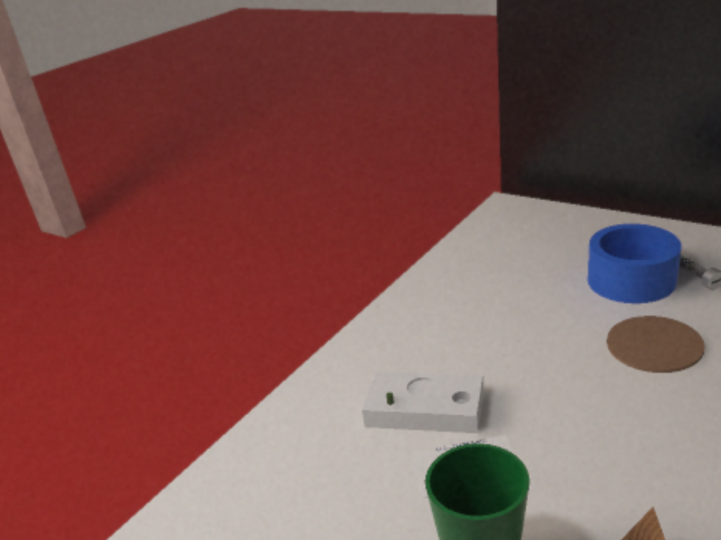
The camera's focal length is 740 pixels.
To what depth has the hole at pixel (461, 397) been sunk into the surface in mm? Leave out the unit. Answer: 9
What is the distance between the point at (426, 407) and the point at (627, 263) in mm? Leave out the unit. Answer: 285
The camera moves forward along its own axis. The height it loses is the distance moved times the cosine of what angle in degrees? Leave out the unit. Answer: 61
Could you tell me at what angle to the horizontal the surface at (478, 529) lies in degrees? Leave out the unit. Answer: 84
